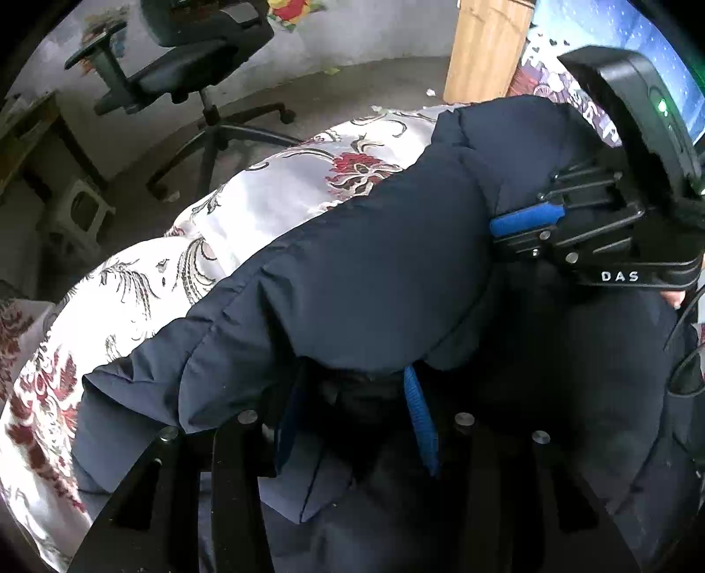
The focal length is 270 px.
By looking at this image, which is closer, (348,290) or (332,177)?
(348,290)

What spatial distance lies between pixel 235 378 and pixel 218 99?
1617 mm

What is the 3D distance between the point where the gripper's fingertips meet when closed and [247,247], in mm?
89

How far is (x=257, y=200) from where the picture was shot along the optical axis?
162mm

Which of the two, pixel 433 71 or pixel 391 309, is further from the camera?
pixel 433 71

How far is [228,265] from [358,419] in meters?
0.11

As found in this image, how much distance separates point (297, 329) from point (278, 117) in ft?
4.15

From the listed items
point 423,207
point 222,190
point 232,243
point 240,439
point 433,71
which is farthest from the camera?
point 433,71

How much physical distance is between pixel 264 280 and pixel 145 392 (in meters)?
0.09

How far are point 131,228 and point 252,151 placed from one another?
22.51 inches

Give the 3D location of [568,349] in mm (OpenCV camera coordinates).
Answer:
(111, 27, 106)

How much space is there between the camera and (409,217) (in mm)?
122

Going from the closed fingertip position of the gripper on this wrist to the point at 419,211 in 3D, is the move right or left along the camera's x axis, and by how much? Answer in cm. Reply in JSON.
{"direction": "right", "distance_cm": 3.2}

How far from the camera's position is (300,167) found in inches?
7.18

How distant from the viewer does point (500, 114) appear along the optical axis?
161mm

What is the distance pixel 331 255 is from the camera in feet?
0.36

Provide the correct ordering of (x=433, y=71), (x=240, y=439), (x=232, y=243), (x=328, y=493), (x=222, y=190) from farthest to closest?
(x=433, y=71), (x=222, y=190), (x=232, y=243), (x=328, y=493), (x=240, y=439)

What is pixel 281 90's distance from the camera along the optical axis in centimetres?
113.8

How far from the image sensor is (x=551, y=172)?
0.468ft

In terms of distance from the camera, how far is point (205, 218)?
162mm

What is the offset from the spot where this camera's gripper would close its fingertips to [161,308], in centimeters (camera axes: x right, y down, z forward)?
(-12.4, -2.8, 1.1)

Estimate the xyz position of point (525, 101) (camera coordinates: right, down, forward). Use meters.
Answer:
(0.149, -0.171, 0.152)

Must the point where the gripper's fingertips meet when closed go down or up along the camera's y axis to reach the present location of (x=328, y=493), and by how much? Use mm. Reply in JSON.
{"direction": "down", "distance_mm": 44}

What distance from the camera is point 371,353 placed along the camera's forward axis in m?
0.11

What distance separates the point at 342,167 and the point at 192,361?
0.549 feet

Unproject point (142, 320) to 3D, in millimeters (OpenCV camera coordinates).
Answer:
(-141, 15, 140)

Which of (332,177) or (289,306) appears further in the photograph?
(332,177)
